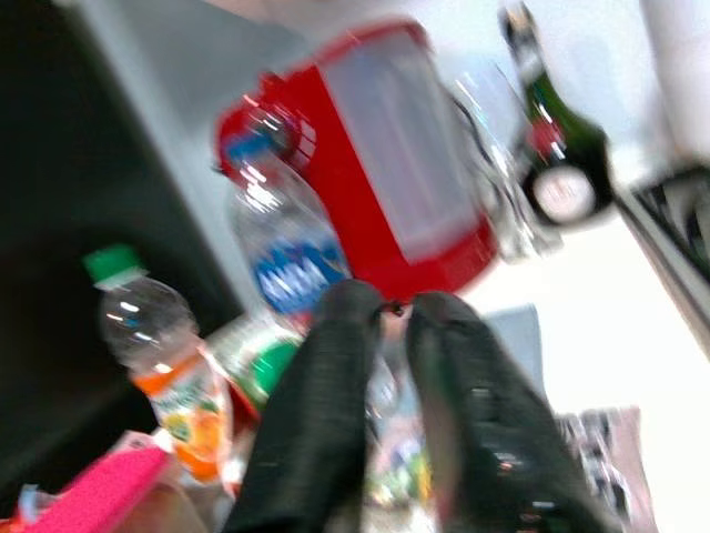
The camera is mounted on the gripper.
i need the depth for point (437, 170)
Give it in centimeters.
Approx. 48.5 cm
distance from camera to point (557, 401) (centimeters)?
Approx. 26.1 cm
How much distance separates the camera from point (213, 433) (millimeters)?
Approx. 324 mm
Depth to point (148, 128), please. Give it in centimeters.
Approx. 84.2 cm
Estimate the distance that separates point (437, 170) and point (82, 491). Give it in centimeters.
Approx. 40.8 cm
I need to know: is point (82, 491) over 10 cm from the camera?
Yes
